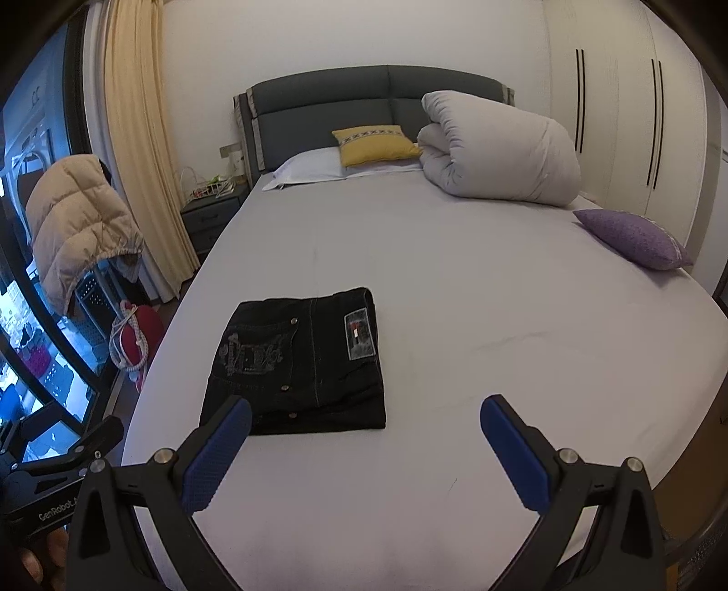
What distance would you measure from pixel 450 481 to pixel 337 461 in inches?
4.72

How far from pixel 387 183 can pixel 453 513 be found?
3.766 feet

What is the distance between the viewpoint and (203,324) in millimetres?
471

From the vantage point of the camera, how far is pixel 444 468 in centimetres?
25.3

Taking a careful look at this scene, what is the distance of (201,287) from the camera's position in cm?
57.7

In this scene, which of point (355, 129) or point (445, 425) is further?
point (355, 129)

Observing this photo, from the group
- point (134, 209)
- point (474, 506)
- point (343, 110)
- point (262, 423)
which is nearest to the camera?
point (474, 506)

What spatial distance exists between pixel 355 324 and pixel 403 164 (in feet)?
3.797

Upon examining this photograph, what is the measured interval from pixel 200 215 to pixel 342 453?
1711 millimetres

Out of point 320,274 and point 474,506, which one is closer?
point 474,506

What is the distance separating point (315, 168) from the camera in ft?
4.028

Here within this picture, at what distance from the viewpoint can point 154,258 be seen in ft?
4.119

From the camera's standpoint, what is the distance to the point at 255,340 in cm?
36.8

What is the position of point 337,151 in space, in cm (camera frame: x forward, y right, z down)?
(126.9, -13.8, -85.3)

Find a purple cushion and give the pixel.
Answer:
(633, 237)

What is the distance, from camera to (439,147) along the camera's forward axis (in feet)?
3.127

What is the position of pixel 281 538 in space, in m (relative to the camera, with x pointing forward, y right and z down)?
(0.199, -0.080, 0.217)

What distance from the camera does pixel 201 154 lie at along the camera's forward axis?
4.675ft
